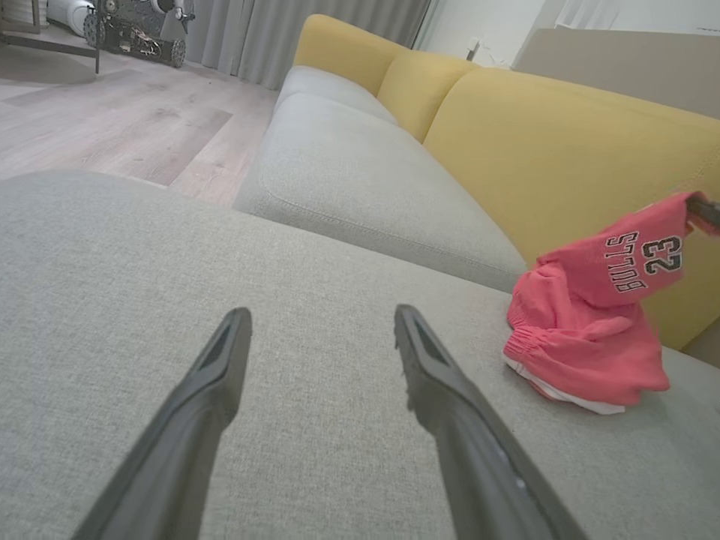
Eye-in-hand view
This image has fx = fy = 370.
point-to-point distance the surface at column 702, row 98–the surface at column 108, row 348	126.8 cm
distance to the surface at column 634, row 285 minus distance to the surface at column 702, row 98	-54.3 cm
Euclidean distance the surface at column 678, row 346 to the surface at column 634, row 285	54.7 cm
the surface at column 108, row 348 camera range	19.2 cm
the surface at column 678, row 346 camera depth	75.5 cm
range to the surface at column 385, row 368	26.2 cm
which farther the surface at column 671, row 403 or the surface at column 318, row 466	the surface at column 671, row 403
